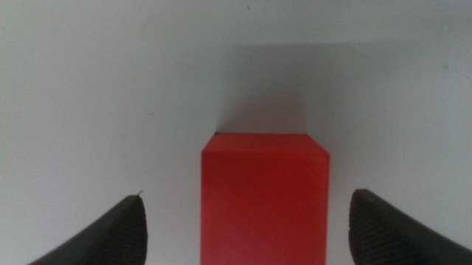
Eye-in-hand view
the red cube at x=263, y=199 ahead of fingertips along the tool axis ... 14 millimeters
